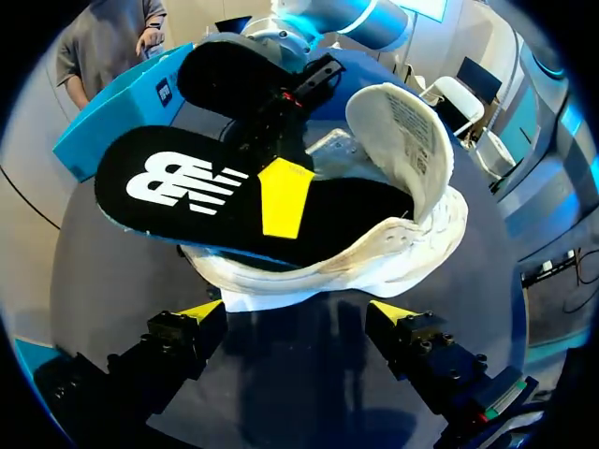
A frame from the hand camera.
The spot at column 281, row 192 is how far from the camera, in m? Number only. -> 0.099
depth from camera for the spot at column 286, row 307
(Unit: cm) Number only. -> 17.7
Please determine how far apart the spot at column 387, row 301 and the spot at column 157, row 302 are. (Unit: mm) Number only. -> 248
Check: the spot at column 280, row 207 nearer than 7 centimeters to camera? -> no
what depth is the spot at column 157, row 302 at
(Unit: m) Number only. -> 0.169
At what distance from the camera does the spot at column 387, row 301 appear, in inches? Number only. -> 7.0
